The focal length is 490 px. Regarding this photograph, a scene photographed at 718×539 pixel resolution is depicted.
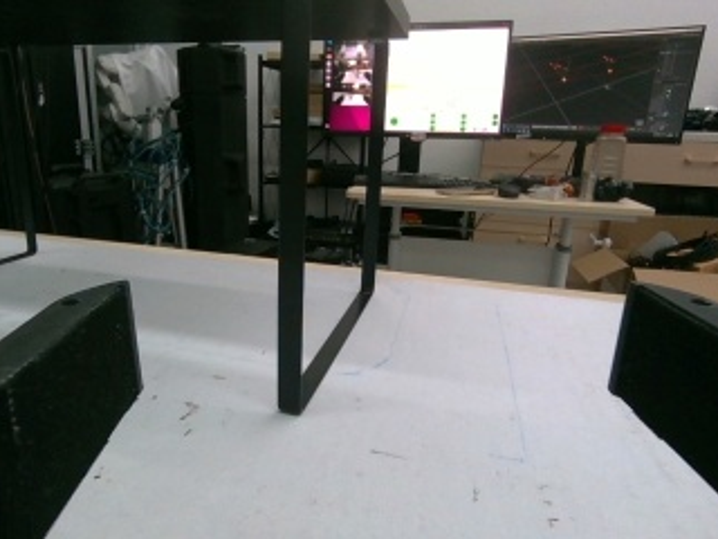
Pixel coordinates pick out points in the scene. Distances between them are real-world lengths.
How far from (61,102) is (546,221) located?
2.360m

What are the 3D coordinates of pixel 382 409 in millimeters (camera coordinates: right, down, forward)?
(12, 71, 247)

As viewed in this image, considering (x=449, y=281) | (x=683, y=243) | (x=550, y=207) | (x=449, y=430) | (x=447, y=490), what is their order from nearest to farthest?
1. (x=447, y=490)
2. (x=449, y=430)
3. (x=449, y=281)
4. (x=550, y=207)
5. (x=683, y=243)

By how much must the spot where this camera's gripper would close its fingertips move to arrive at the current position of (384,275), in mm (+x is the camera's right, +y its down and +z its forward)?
(22, -1, 363)

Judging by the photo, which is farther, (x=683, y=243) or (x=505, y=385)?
(x=683, y=243)

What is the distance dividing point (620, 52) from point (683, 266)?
3.336ft

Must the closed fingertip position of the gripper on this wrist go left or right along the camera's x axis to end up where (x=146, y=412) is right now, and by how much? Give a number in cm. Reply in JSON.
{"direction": "left", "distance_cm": 10.6}

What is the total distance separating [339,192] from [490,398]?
123.45 inches

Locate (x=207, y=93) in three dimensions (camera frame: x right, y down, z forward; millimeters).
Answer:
(-752, -874, 2369)

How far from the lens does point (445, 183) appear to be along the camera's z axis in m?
1.506

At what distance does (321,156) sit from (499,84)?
1.950m

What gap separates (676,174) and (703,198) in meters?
0.180

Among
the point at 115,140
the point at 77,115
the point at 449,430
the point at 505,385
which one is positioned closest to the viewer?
the point at 449,430

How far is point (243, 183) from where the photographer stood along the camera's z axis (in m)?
2.630

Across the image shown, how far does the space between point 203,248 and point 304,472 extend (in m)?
2.506

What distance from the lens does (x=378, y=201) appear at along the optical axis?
400 millimetres

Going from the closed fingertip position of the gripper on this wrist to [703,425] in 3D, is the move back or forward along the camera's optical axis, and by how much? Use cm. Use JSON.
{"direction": "back", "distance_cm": 3.5}

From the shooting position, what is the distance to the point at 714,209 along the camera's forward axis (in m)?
2.282

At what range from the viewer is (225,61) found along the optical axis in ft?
7.738

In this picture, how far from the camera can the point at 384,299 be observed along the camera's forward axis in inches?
16.07

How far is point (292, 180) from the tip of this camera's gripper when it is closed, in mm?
106

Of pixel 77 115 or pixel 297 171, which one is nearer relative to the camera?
pixel 297 171

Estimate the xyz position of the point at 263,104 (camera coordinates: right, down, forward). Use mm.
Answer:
(-649, -1118, 3265)

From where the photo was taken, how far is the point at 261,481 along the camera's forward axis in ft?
0.632

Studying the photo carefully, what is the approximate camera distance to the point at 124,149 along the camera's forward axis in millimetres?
2532

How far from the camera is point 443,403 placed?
0.844 ft

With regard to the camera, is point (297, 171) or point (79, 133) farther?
point (79, 133)
